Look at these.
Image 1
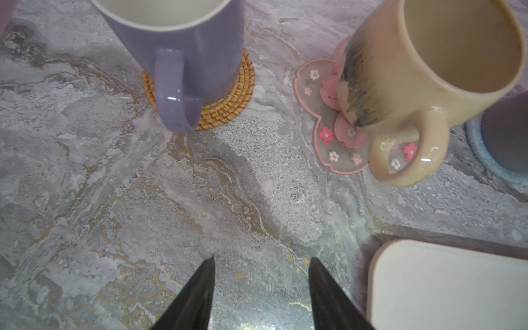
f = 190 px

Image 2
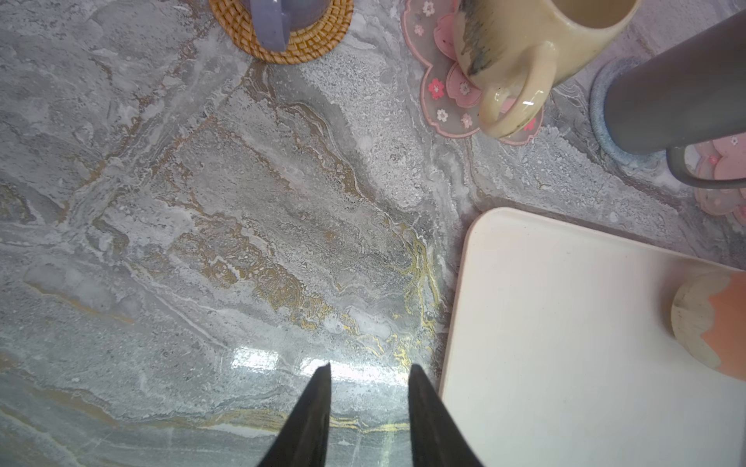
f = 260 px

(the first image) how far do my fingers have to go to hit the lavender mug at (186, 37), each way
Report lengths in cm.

3.8 cm to the left, 9.9 cm up, 5.3 cm forward

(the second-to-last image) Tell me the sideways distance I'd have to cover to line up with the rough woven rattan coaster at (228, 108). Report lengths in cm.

3.0 cm to the left

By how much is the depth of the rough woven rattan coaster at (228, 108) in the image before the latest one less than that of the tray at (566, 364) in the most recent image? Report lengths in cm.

6.6 cm

